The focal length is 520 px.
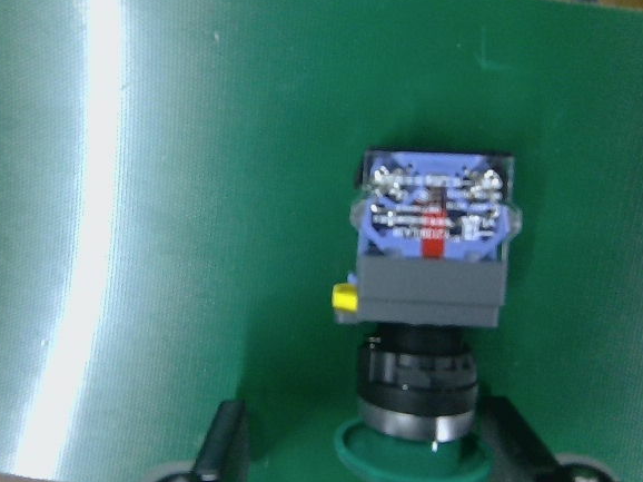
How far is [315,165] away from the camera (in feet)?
0.46

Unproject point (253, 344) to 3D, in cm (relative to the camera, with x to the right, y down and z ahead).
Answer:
(-2.0, 3.0, 14.9)

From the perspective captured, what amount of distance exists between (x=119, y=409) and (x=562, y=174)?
0.14 meters

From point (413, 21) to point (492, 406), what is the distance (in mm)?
106

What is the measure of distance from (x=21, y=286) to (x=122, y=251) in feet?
0.11

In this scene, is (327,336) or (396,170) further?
(327,336)

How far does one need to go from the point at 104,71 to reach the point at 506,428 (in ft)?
0.47

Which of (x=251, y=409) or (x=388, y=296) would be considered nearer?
(x=388, y=296)

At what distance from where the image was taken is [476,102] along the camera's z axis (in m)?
0.14

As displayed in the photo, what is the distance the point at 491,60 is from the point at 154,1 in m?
0.09

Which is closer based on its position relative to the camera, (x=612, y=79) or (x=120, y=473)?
(x=612, y=79)

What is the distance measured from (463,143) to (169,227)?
0.08 metres

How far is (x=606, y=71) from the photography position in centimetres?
13.3

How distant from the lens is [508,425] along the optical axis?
5.22 inches

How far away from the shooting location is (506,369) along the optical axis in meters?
0.15

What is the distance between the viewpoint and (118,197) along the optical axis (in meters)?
0.14

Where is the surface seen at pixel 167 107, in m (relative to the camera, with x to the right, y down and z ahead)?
(-0.042, -0.036, 0.141)

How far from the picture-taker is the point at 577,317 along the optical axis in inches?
5.63

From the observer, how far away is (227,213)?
14.4 centimetres

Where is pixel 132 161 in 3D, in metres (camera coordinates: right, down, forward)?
(-0.052, -0.022, 0.143)

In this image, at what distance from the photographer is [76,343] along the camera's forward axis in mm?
151
